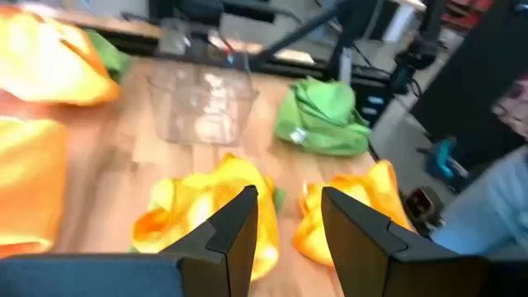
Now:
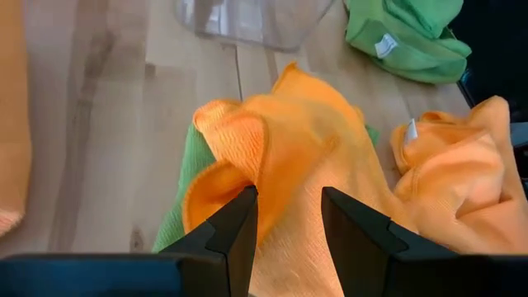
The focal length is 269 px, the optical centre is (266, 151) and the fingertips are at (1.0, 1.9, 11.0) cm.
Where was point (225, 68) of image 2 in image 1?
[184, 160]
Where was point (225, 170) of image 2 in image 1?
[160, 212]
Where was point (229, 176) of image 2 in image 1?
[164, 215]
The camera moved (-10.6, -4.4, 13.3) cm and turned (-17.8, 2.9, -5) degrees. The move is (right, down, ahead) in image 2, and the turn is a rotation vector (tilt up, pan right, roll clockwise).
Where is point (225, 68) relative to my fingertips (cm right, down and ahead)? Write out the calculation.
Match in image 1: (184, 160)
Lens distortion: small
Without the rotation = (184, 160) rotated by (17.8, -2.9, 5) degrees = (168, 65)
Parallax in x = 168 − 225 = -57 px
Pixels from centre = 168 − 266 = -98 px
Depth = (focal length × move right − pixels from centre × move ahead) ÷ parallax = (269 × (-10.6) − (-98) × 13.3) ÷ (-57) = (-2851.4 − (-1303.4)) ÷ (-57) = -1548 ÷ (-57) = 27.2 cm
Right of the camera = (x − centre x) × depth ÷ focal length = (225 − 266) × 27.2 ÷ 269 = -4.1 cm
Down from the camera = (y − centre y) × depth ÷ focal length = (68 − 151) × 27.2 ÷ 269 = -8.4 cm
From the fingertips = (right, down, depth) − fingertips = (-4.1, -8.4, 27.2) − (1.0, 1.9, 11.0) = (-5.1, -10.3, 16.2) cm
If I closed now, would that point be between the fingertips? no
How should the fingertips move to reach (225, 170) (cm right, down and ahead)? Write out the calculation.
Match in image 1: (160, 212)
Lens distortion: small
Without the rotation = (160, 212) rotated by (17.8, -2.9, 5) degrees = (144, 118)
Parallax in x = 144 − 225 = -81 px
Pixels from centre = 144 − 266 = -122 px
Depth = (focal length × move right − pixels from centre × move ahead) ÷ parallax = (269 × (-10.6) − (-122) × 13.3) ÷ (-81) = (-2851.4 − (-1622.6)) ÷ (-81) = -1228.8 ÷ (-81) = 15.2 cm
Right of the camera = (x − centre x) × depth ÷ focal length = (225 − 266) × 15.2 ÷ 269 = -2.3 cm
Down from the camera = (y − centre y) × depth ÷ focal length = (170 − 151) × 15.2 ÷ 269 = 1.1 cm
From the fingertips = (right, down, depth) − fingertips = (-2.3, 1.1, 15.2) − (1.0, 1.9, 11.0) = (-3.3, -0.8, 4.2) cm
If I closed now, would that point be between the fingertips? no
